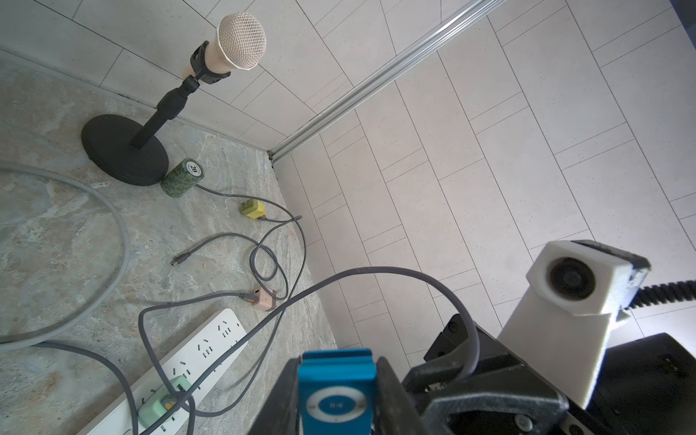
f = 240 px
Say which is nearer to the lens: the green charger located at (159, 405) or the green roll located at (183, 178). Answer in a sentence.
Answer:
Checking the green charger located at (159, 405) against the green roll located at (183, 178), the one with less depth is the green charger.
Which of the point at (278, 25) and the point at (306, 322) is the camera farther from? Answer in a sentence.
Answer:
Depth comparison of the point at (278, 25) and the point at (306, 322): the farther is the point at (306, 322).
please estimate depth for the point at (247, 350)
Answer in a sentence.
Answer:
Along the camera's viewing axis, the point at (247, 350) is 450 mm out.
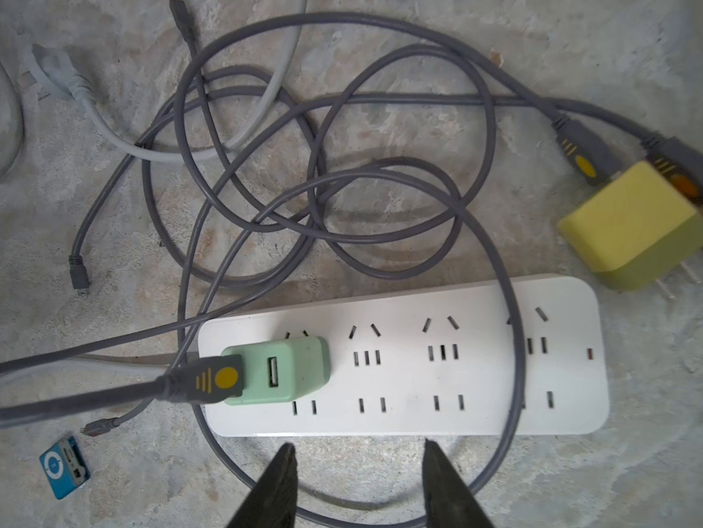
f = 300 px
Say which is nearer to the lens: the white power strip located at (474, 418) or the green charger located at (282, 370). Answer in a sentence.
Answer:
Checking the white power strip located at (474, 418) against the green charger located at (282, 370), the one with less depth is the green charger.
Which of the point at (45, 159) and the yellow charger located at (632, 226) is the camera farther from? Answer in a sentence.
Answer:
Depth comparison of the point at (45, 159) and the yellow charger located at (632, 226): the farther is the point at (45, 159).
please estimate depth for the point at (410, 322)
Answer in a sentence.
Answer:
Along the camera's viewing axis, the point at (410, 322) is 166 mm out.
